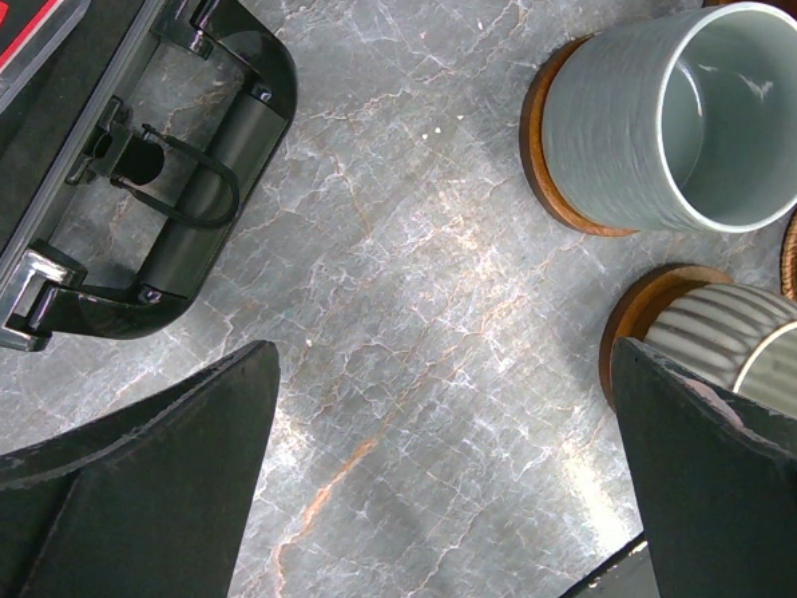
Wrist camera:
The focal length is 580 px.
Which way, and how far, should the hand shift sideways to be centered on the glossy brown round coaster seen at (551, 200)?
About 5.7cm right, I think.
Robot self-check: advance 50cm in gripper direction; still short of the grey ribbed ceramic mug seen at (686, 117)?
No
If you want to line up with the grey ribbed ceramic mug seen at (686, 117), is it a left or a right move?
Right!
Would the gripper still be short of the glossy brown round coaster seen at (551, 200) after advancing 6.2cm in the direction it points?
Yes
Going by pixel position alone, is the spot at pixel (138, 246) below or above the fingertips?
The spot at pixel (138, 246) appears above the fingertips in the image.
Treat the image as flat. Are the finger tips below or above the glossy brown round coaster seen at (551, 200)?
The finger tips appear below the glossy brown round coaster seen at (551, 200) in the image.
